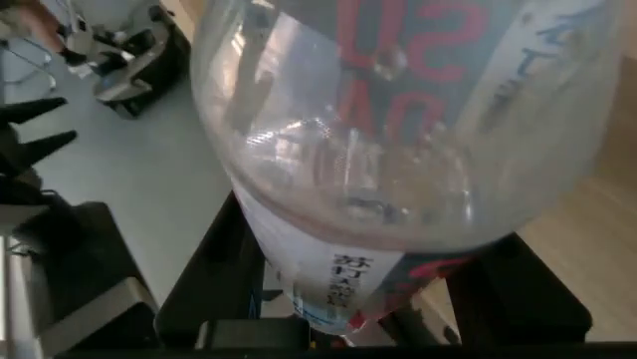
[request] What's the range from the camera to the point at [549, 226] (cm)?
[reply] 41.2 cm
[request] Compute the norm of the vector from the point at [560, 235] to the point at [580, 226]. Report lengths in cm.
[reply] 2.8 cm
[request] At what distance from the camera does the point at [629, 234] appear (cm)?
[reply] 38.5 cm
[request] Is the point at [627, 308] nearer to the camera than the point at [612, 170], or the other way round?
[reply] The point at [627, 308]
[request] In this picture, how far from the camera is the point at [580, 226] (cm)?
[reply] 40.3 cm
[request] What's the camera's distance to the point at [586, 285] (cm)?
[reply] 36.9 cm
